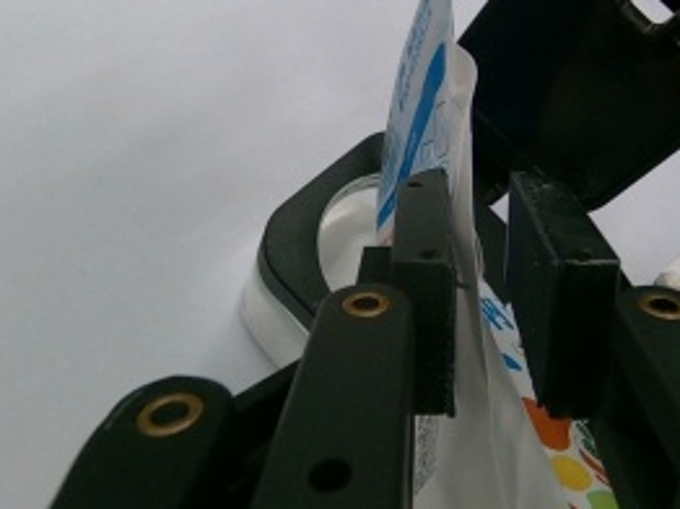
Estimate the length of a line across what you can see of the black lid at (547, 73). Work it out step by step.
Actual size ≈ 7.1 cm
Opposite edges: (484, 10), (645, 172)
Size in the image = √((645 − 484)² + (172 − 10)²) = 228 px
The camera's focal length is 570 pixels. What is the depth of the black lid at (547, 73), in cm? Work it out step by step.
Depth = focal length × actual size / size in the image = 570 × 7.1 / 228 = 17.8 cm
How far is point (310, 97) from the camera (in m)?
0.290
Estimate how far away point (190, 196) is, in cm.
24.6
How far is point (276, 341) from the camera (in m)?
0.214
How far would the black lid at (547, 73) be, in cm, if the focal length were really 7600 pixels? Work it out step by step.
Depth = focal length × actual size / size in the image = 7600 × 7.1 / 228 = 236.7 cm
